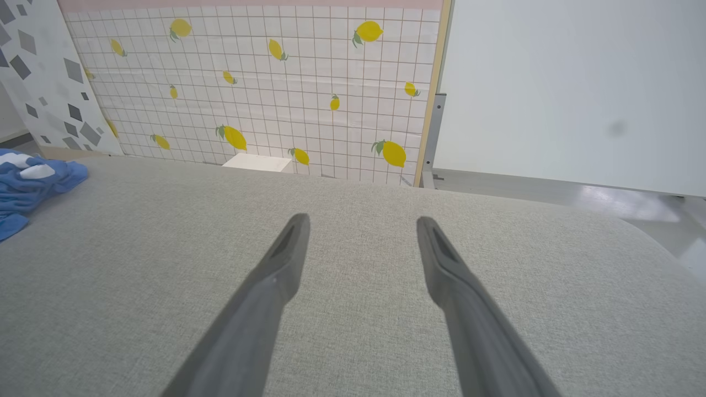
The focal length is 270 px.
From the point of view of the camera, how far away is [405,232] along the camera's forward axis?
1.106 feet

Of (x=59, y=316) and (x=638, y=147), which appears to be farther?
(x=638, y=147)

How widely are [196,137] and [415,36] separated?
86.2 centimetres

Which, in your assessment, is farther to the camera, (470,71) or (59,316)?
(470,71)

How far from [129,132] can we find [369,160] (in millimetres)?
993

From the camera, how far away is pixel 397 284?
0.268 meters

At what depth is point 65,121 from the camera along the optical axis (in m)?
1.123

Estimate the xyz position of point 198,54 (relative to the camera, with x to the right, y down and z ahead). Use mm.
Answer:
(-503, -457, 867)

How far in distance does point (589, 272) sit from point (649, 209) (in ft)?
3.942

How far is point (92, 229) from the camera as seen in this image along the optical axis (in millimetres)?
323

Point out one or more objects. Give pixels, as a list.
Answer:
- garment [27,184]

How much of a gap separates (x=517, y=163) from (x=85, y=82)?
1700 millimetres

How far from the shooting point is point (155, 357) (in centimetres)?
20.6

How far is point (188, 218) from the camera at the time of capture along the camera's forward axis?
345 millimetres

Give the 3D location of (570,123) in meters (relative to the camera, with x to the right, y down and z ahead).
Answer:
(0.764, -0.255, 0.944)

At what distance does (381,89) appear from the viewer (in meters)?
0.826

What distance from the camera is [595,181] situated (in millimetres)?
1038

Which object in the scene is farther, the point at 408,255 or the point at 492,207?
the point at 492,207
